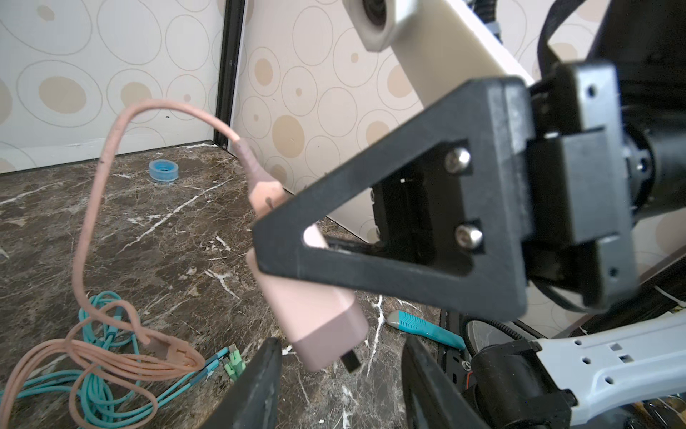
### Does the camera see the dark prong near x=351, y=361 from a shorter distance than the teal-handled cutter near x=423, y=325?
yes

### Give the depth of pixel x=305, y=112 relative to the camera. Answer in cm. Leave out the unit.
60.5

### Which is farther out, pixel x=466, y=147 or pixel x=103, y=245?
pixel x=103, y=245

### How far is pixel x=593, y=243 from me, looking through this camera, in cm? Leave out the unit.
6.4

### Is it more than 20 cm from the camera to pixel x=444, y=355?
yes

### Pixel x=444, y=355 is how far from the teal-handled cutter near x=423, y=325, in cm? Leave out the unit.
5.2

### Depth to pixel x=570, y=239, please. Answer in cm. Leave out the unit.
6.3

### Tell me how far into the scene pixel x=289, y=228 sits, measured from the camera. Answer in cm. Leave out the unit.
7.1

